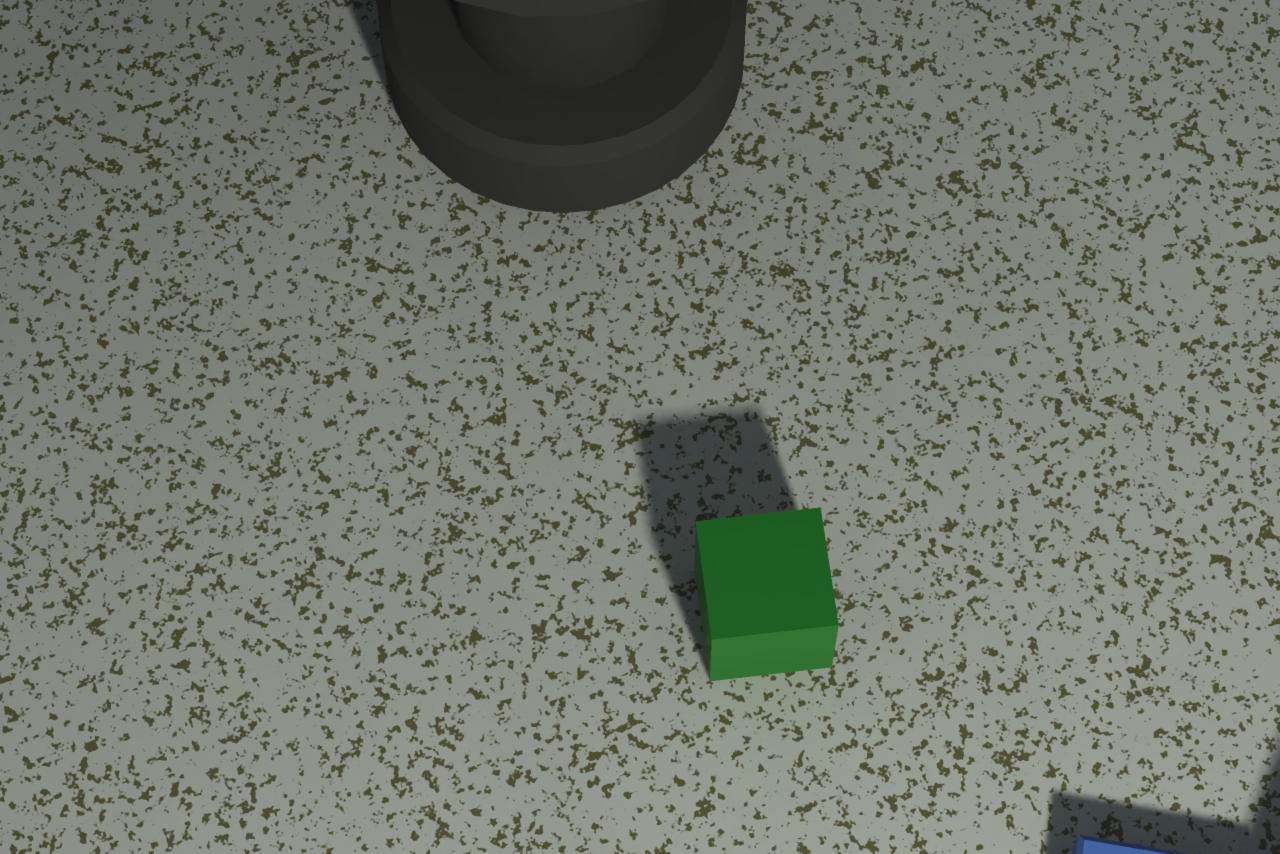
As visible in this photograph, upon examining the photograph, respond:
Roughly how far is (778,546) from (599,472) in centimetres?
6.6

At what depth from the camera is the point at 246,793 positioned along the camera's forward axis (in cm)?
78.0

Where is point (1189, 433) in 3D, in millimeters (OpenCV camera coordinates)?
(148, 2, 819)

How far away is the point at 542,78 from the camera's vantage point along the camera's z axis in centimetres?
81.8

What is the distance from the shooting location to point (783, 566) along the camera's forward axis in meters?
0.770

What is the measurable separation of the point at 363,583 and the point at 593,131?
0.447ft

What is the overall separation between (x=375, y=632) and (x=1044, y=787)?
17.9 cm

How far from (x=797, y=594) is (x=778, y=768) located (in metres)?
0.048

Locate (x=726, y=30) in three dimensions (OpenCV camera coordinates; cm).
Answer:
(2.4, -10.8, 83.0)

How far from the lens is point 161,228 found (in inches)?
33.30

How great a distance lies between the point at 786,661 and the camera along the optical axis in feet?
2.573

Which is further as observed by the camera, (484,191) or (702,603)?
(484,191)

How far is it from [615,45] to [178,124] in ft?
0.441

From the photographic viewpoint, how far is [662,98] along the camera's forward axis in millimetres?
822

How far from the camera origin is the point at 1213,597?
2.626 feet

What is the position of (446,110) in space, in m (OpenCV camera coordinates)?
(-0.052, -0.086, 0.821)

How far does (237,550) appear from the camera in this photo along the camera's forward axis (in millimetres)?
807

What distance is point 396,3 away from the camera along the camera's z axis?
0.834 m

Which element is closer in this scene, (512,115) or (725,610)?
(725,610)

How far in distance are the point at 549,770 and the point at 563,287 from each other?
0.139 metres
